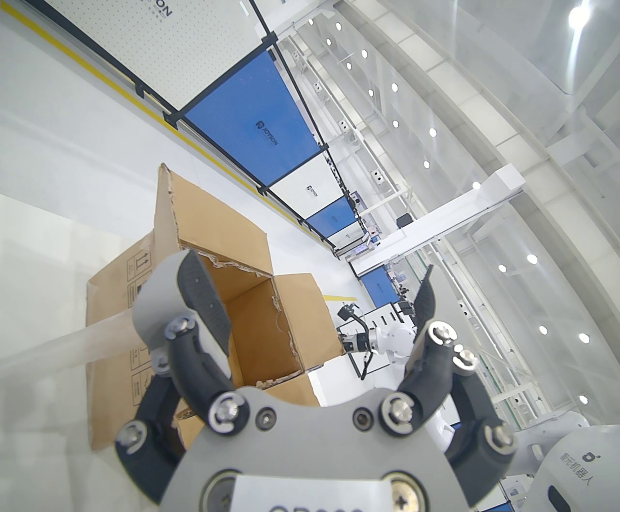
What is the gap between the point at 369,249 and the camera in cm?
605.3

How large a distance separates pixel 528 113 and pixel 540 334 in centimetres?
533.7

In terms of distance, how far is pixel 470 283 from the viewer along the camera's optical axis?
21.500 ft

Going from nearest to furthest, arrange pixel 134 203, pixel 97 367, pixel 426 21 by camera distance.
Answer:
pixel 97 367 < pixel 134 203 < pixel 426 21

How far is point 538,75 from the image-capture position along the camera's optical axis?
3.692m

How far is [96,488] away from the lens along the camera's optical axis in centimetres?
23.5

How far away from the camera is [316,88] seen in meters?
7.015

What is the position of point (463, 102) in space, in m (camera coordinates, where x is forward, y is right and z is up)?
(4.967, 3.362, 3.464)

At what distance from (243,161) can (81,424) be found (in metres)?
2.790

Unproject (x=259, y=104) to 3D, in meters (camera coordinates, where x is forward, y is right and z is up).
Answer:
(2.160, -0.518, 1.445)

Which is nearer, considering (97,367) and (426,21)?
(97,367)

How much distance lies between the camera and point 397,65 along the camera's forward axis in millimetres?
6072

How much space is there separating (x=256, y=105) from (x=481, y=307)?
7.271 m

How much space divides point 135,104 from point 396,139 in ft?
24.154

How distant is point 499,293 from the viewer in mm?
6233

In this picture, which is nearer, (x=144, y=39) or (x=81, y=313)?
(x=81, y=313)

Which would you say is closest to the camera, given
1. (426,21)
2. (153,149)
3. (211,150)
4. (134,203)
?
(134,203)

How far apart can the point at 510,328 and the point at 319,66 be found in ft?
31.358

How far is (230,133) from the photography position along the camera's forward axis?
2293 millimetres

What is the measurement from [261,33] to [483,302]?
753.2cm

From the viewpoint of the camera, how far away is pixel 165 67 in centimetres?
161.7

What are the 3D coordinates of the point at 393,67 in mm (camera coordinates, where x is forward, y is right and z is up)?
(6116, 2178, 5211)

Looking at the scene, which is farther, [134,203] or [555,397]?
[555,397]
